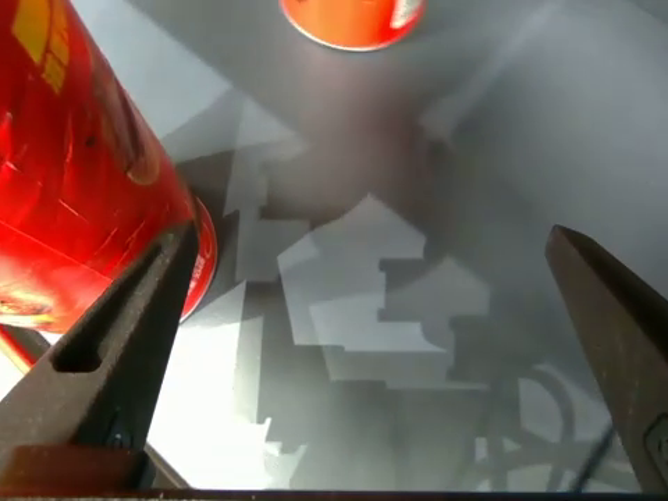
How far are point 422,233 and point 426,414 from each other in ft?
0.24

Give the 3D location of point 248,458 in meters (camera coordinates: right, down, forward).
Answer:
(-0.032, 0.079, 0.173)

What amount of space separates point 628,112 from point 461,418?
6.69 inches

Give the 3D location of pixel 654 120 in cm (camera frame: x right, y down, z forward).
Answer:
(16.0, -6.5, 22.2)

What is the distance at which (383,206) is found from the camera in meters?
0.20

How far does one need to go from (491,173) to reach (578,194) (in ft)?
0.13

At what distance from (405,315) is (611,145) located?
0.429 ft

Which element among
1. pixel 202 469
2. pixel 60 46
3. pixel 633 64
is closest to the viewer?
pixel 60 46

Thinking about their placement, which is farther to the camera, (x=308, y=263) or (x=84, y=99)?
(x=308, y=263)

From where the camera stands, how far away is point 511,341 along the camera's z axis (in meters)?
0.19

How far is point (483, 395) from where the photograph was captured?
0.590 ft

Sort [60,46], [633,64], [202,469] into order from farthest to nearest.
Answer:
[633,64] → [202,469] → [60,46]

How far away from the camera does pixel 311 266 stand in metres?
0.20

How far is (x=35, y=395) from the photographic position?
71mm

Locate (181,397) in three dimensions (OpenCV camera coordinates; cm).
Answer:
(-5.9, 5.7, 17.9)

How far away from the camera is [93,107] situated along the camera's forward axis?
91 millimetres

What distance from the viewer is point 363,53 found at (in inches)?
8.94

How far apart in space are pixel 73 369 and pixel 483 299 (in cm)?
15.5

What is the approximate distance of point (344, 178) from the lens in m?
0.21

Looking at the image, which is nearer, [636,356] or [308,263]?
[636,356]

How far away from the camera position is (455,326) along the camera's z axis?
0.19m

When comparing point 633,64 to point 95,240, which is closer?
point 95,240

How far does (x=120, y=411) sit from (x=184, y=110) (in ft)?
0.58
